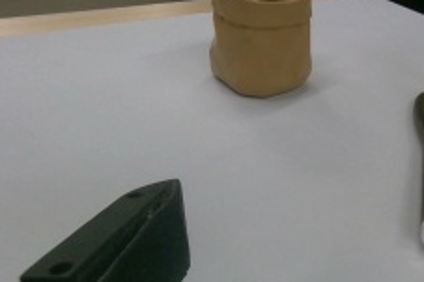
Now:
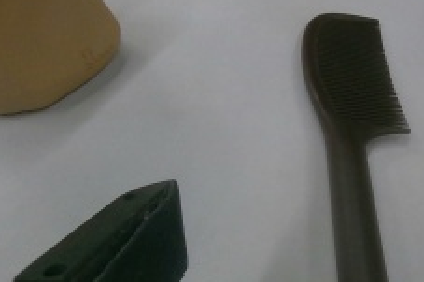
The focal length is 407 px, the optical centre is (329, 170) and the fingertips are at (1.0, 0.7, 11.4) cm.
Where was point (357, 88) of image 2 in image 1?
out of view
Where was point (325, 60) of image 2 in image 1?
out of view
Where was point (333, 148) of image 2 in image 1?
out of view
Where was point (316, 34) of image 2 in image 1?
out of view
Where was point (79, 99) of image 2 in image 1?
[280, 99]
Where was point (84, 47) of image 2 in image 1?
[296, 70]
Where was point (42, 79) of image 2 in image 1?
[271, 80]
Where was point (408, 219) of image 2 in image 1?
out of view
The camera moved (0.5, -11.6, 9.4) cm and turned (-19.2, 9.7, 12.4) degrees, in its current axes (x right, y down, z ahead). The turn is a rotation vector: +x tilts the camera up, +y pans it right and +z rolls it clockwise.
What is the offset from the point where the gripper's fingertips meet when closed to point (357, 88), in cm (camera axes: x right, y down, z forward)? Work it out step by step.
Match in image 1: out of view, so can't triangulate
Estimated depth ≈ 22.3 cm
Right of the camera = (x - centre x) * depth / focal length = (357 - 329) * 22.3 / 407 = 1.5 cm
Down from the camera = (y - centre y) * depth / focal length = (88 - 170) * 22.3 / 407 = -4.5 cm
Offset = (right, down, depth) - fingertips = (1.5, -4.5, 22.3) - (1.0, 0.7, 11.4) = (0.5, -5.2, 10.9) cm
Is that point where the fingertips would close? no
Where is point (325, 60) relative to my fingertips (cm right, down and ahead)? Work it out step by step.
Match in image 1: out of view, so can't triangulate
Estimated depth ≈ 23.3 cm
Right of the camera = (x - centre x) * depth / focal length = (325 - 329) * 23.3 / 407 = -0.2 cm
Down from the camera = (y - centre y) * depth / focal length = (60 - 170) * 23.3 / 407 = -6.3 cm
Offset = (right, down, depth) - fingertips = (-0.2, -6.3, 23.3) - (1.0, 0.7, 11.4) = (-1.2, -7.0, 11.9) cm
Is that point where the fingertips would close? no
